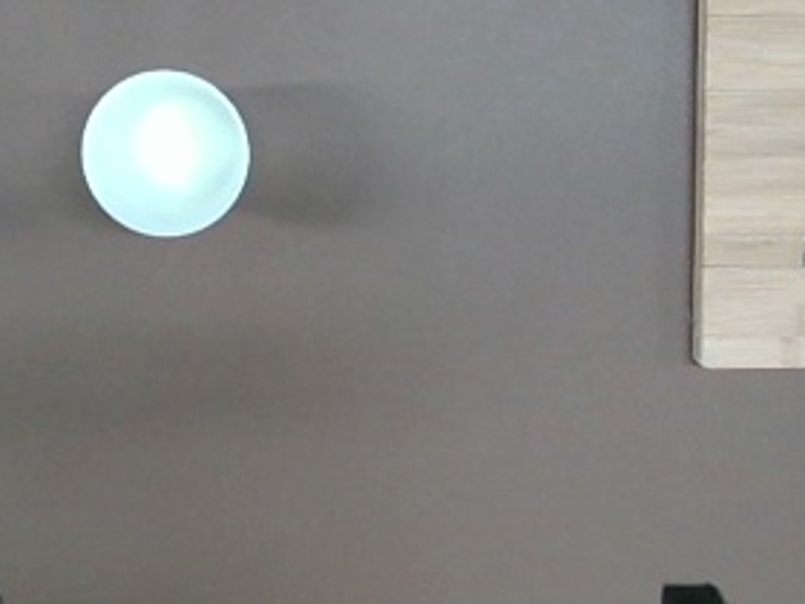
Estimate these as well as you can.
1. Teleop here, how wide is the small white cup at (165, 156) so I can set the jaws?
3.0 in
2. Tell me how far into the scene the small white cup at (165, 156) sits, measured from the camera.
20.0 in
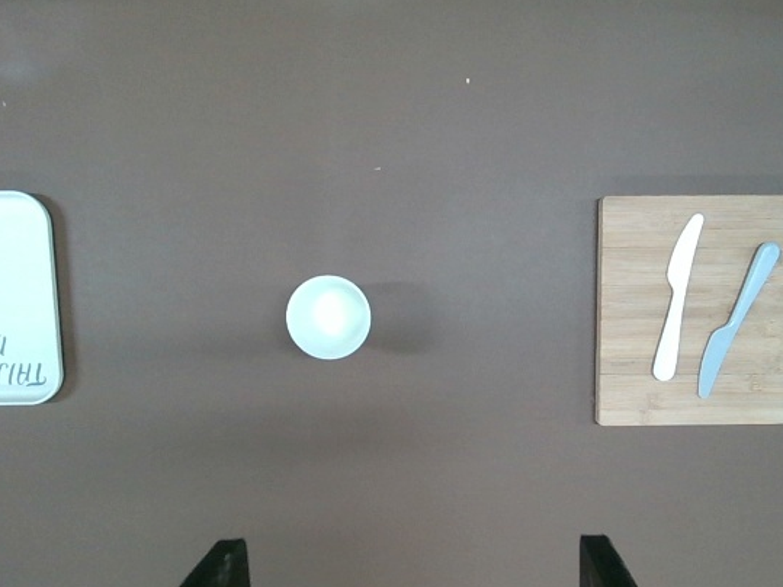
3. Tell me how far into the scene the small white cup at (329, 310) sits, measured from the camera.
20.0 in
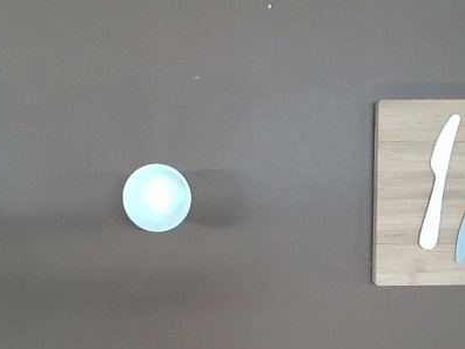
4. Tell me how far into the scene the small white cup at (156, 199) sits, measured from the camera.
20.0 in
